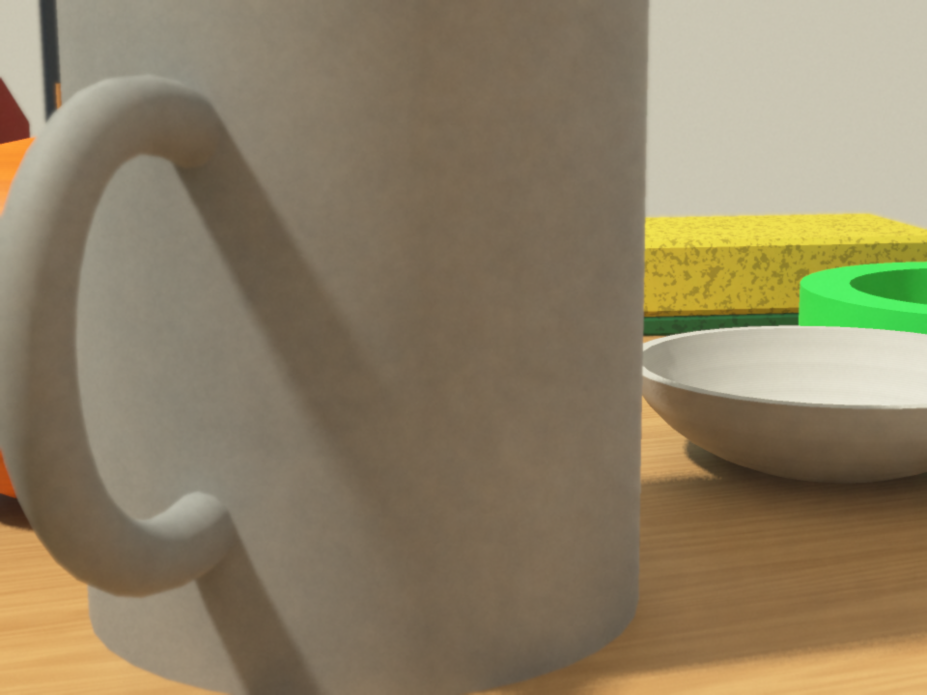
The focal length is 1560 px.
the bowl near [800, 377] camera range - 37 cm
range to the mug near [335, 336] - 20 cm
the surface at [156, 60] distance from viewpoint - 20 cm
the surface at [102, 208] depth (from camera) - 22 cm
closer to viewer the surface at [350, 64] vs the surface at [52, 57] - The surface at [350, 64]
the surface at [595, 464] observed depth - 23 cm
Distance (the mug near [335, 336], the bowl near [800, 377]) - 19 cm
